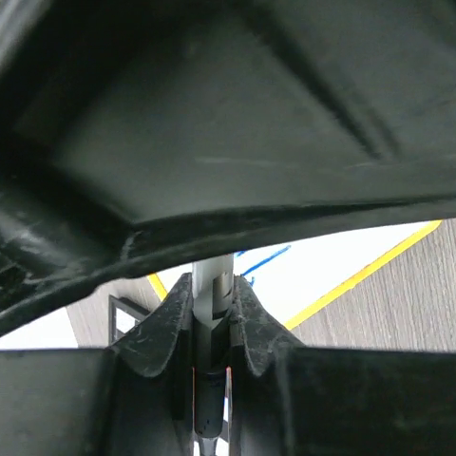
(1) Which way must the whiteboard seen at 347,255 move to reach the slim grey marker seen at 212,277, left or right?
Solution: left
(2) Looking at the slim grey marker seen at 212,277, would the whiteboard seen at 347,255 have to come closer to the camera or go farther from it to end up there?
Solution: closer
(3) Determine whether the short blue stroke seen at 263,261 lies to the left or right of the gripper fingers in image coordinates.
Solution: right
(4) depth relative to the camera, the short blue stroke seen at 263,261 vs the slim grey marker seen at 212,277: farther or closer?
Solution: farther
